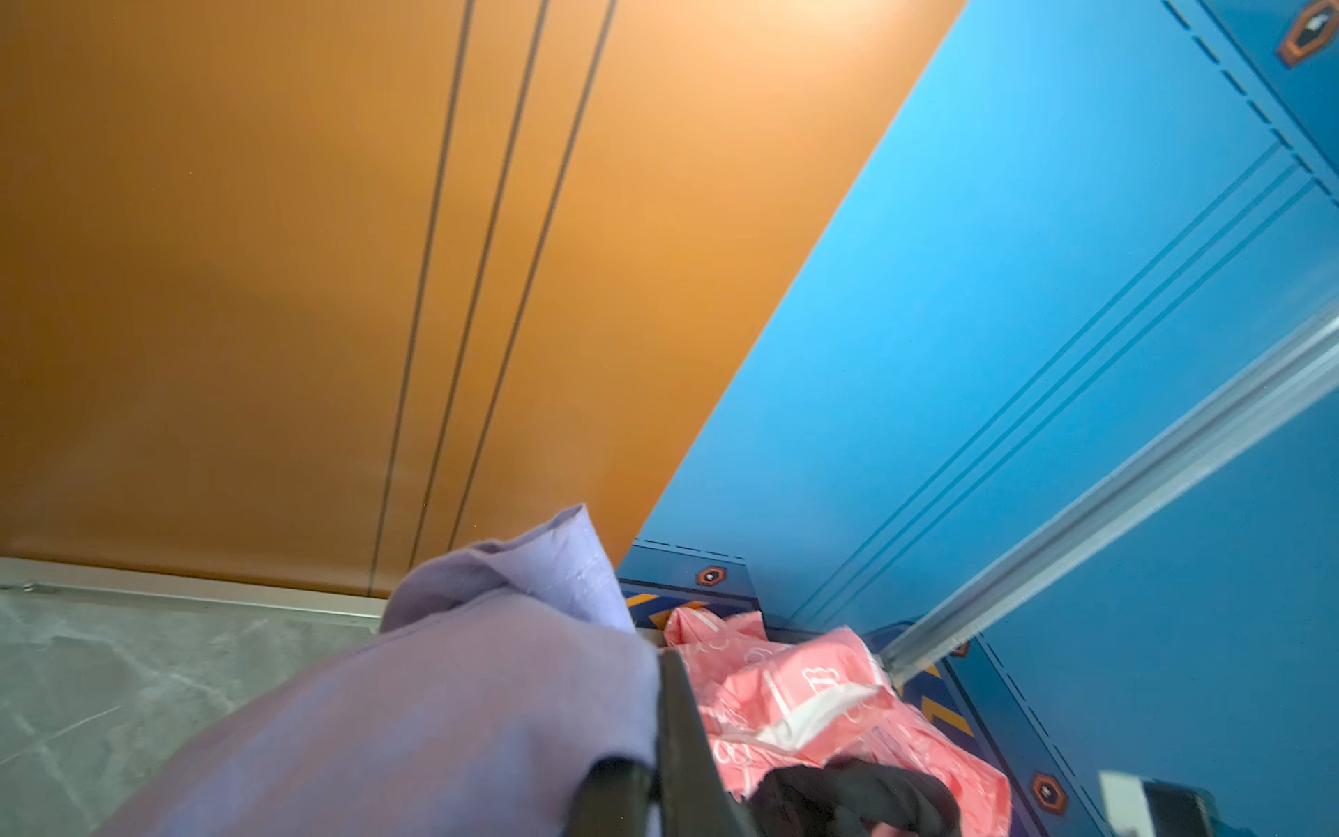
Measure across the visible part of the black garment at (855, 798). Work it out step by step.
Real span ≈ 20.8 cm
Endpoints: (750, 798), (953, 798)
Span in pixels = 953 − 750 = 203 px
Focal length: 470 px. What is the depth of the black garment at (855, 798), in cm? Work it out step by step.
Depth = focal length × real span / span in pixels = 470 × 20.8 / 203 = 48.2 cm
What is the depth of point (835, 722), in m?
0.47
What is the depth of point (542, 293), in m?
0.37
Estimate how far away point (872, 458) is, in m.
0.55
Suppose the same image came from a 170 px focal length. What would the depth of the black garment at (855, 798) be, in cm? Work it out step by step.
Depth = focal length × real span / span in pixels = 170 × 20.8 / 203 = 17.4 cm
